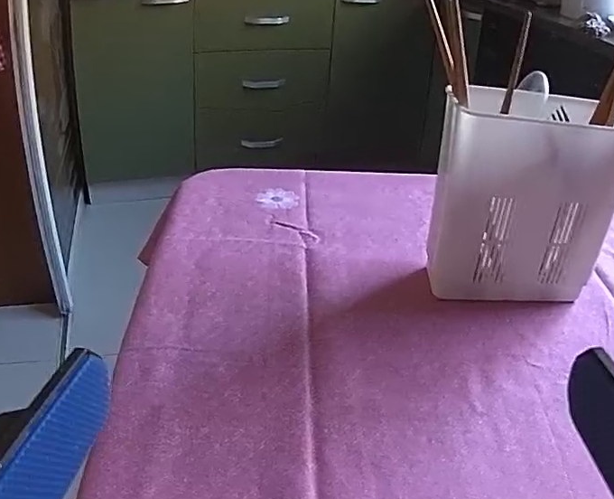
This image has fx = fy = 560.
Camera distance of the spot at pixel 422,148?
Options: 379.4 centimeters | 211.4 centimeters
211.4 centimeters
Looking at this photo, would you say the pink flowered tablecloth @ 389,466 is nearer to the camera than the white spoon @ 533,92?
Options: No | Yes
Yes
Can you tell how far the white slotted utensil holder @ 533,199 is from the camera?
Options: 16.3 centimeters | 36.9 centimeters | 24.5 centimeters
36.9 centimeters
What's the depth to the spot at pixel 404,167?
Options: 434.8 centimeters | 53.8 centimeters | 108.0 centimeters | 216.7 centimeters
216.7 centimeters
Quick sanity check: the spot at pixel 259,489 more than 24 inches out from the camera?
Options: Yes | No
No
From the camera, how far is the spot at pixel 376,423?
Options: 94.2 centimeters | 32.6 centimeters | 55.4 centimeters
32.6 centimeters
